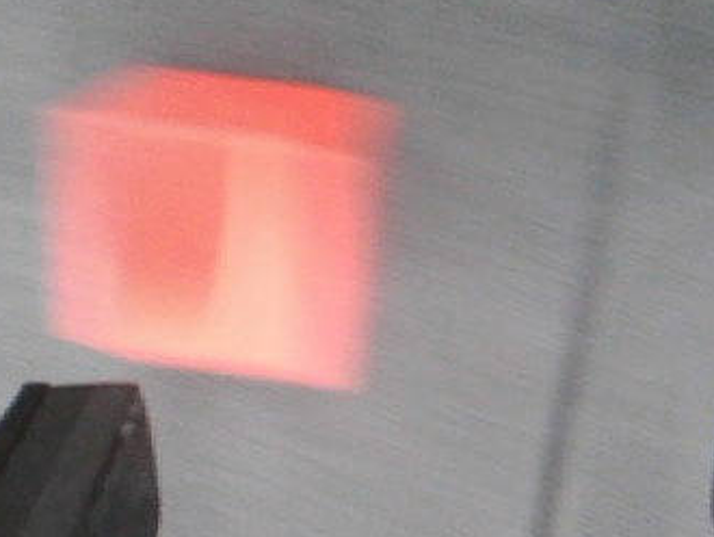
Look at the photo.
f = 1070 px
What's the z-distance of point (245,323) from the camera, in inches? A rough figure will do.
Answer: Roughly 6 inches
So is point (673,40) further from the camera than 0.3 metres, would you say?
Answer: No
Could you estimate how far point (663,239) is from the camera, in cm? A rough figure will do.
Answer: Roughly 16 centimetres
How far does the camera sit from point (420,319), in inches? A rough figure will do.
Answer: Roughly 7 inches
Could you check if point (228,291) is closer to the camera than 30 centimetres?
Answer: Yes
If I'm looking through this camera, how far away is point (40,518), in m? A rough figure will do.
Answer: Roughly 0.09 metres
